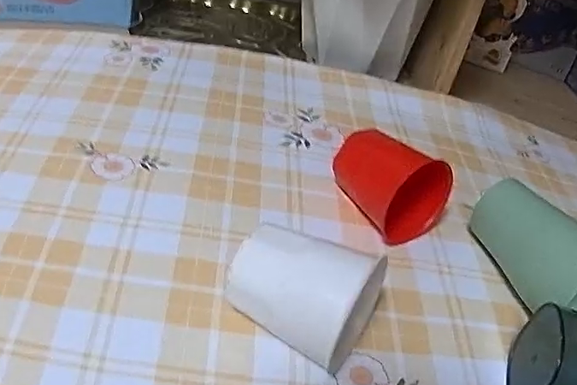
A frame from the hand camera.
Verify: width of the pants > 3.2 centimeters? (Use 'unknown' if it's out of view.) unknown
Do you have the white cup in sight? Yes.
